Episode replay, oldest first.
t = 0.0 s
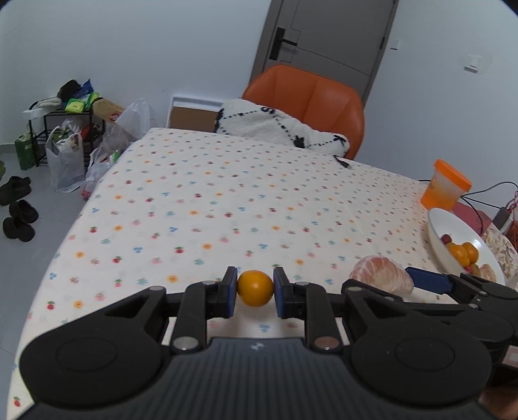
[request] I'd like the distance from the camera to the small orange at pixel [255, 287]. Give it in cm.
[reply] 13.3
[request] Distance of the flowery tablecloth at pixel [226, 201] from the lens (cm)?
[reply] 27.3
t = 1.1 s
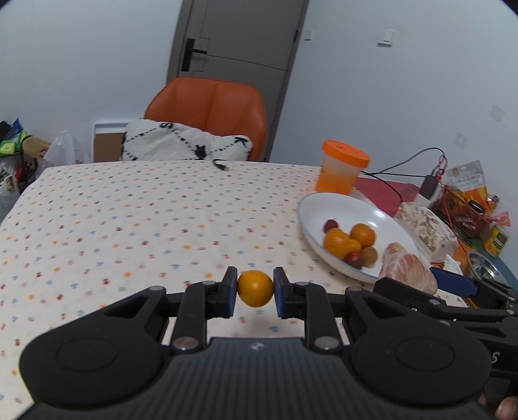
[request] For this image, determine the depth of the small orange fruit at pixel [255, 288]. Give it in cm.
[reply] 13.3
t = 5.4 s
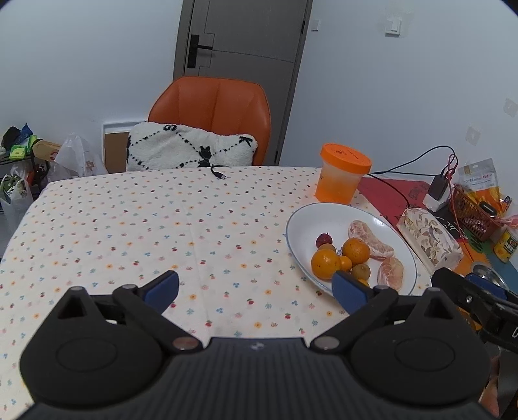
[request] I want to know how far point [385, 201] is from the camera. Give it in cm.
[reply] 51.9
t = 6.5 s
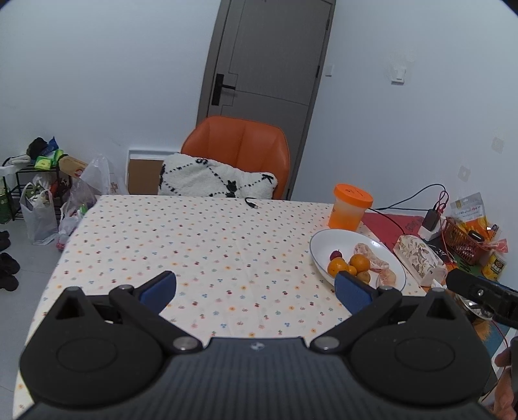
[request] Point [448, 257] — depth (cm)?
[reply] 57.2
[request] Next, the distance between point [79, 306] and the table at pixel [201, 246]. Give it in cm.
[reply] 35.6
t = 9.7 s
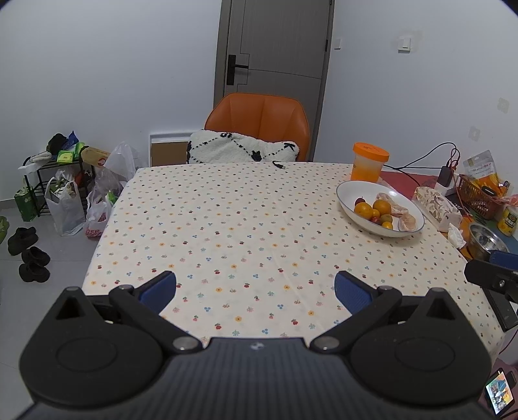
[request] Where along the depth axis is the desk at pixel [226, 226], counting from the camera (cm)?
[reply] 40.1
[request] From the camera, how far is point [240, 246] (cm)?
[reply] 36.3
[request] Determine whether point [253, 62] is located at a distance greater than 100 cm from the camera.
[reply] yes
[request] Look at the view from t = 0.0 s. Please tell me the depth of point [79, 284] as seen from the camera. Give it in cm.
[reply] 14.3
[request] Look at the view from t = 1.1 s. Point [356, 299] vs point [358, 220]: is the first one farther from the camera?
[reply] no
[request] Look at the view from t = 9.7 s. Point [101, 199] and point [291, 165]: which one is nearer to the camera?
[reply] point [291, 165]
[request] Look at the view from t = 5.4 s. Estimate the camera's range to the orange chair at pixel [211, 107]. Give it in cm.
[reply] 84.3
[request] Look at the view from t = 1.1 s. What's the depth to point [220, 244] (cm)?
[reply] 29.1
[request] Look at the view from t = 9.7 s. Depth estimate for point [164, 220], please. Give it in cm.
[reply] 39.9
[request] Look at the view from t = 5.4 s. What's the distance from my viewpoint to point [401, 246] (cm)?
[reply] 32.9
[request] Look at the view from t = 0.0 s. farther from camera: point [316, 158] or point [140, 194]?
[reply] point [316, 158]
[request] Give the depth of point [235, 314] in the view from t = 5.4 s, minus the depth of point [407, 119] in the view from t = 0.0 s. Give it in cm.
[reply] -89.0
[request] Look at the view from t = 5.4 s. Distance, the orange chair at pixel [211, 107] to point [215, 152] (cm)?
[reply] 20.9
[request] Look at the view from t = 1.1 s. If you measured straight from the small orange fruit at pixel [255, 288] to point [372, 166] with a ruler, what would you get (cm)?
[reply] 108.6
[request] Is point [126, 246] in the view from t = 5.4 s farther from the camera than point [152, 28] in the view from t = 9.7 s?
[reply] no
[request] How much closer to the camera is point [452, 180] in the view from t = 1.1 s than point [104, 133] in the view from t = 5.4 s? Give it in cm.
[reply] 67.1
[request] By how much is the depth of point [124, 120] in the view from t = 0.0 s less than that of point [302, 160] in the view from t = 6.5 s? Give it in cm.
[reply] 72.1
